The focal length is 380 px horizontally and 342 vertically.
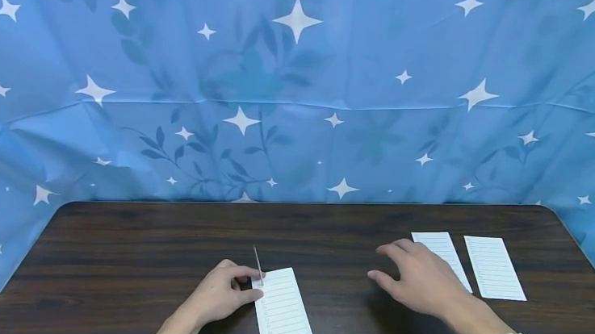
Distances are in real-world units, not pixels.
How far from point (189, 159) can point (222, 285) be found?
0.30 metres

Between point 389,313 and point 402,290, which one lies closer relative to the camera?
point 402,290

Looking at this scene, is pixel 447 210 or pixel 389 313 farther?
pixel 447 210

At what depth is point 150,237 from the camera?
0.71 metres

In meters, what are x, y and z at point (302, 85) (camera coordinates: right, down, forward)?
(0.008, -0.139, 0.598)

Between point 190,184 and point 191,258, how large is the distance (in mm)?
188

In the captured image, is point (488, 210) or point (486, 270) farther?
point (488, 210)

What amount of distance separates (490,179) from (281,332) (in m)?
0.51

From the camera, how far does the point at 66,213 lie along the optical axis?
758 millimetres

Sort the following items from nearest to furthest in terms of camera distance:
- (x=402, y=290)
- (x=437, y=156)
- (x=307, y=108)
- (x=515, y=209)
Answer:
(x=402, y=290) < (x=307, y=108) < (x=437, y=156) < (x=515, y=209)

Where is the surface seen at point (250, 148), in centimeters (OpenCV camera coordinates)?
(-8.7, -3.8, 70.5)

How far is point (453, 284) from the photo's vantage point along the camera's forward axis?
0.48 meters

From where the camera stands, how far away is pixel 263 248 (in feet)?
2.23

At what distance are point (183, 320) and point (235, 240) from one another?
0.769 ft

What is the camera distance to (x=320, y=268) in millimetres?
637

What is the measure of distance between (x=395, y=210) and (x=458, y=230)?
0.408 feet

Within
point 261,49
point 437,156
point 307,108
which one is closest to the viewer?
point 261,49

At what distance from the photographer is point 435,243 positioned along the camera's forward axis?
2.258 ft

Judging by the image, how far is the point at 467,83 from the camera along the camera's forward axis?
1.918ft

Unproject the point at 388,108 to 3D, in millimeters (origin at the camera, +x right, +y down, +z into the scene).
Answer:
(145, -103, 613)

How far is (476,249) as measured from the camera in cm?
68.0

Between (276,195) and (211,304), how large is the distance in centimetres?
31.9

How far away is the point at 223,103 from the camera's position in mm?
638
